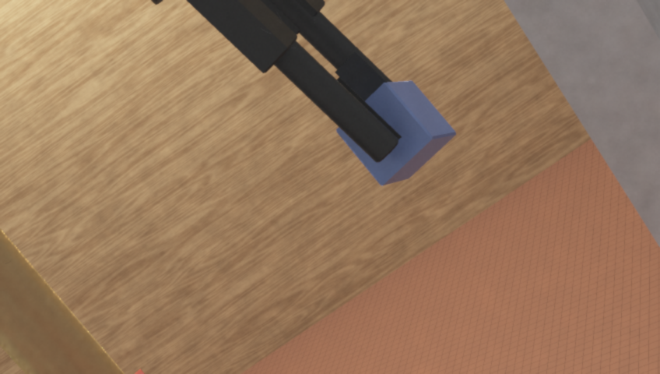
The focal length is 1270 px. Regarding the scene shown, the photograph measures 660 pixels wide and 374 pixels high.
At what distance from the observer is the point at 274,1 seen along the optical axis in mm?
655

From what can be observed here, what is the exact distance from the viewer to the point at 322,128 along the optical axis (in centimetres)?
357.2

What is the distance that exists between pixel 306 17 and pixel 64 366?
22.67 inches

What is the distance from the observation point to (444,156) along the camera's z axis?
3638 millimetres

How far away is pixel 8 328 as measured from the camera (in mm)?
1097

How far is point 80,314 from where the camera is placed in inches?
144.43

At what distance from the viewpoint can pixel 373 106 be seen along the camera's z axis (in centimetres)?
62.6

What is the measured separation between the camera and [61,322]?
1121 mm

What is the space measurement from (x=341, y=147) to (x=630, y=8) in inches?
63.10

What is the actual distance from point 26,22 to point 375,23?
0.941 m

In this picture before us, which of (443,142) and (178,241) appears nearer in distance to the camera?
(443,142)

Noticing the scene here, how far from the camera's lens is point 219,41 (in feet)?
11.357

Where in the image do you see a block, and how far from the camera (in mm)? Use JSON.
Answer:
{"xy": [412, 128], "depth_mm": 619}

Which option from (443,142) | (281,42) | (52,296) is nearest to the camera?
(281,42)

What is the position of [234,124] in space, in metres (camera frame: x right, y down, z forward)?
(-0.266, -0.174, 3.540)

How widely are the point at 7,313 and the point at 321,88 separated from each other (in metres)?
0.580

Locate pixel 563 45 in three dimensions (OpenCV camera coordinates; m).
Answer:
(0.390, -0.237, 2.129)

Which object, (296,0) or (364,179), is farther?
(364,179)
